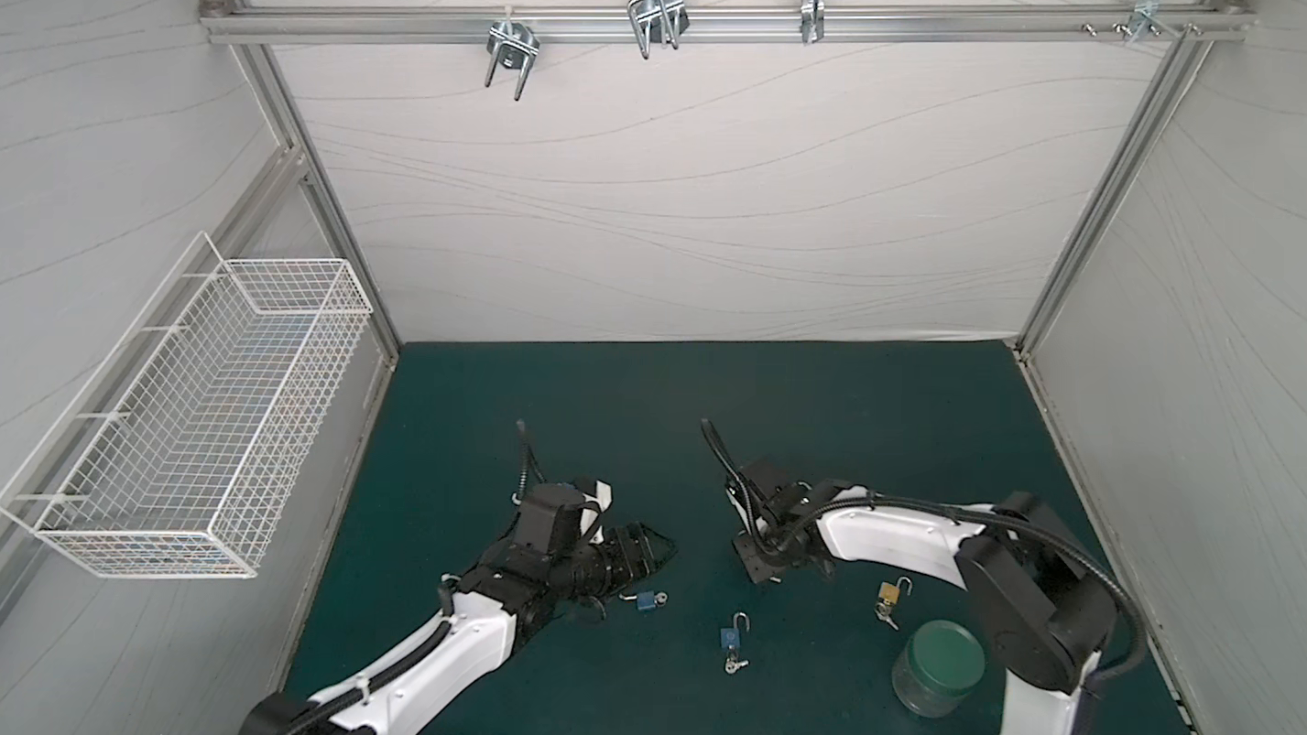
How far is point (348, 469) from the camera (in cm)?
111.9
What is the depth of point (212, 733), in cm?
78.8
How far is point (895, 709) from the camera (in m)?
0.838
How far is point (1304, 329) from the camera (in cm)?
72.3
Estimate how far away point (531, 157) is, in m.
0.982
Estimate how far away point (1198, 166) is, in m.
0.883
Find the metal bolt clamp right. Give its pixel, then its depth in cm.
(1149, 7), 78.3 cm
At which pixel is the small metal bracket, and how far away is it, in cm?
(811, 25), 79.8 cm
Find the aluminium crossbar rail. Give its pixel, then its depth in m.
(219, 22), 0.783 m
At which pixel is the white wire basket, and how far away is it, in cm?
(181, 451), 69.4 cm
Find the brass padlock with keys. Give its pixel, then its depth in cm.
(889, 593), 92.6 cm
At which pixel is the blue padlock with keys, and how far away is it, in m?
(730, 638), 0.883 m
